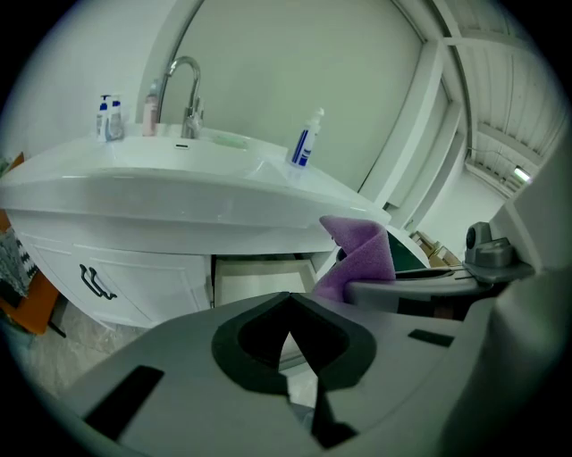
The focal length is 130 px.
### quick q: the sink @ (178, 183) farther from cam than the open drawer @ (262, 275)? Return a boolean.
False

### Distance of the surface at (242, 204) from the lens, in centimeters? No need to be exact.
Roughly 13 cm.

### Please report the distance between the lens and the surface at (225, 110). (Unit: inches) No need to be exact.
Roughly 20 in.

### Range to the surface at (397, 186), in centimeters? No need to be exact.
Roughly 133 cm.

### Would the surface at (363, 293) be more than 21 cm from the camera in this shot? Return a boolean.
False

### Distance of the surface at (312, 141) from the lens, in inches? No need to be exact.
Roughly 18 in.

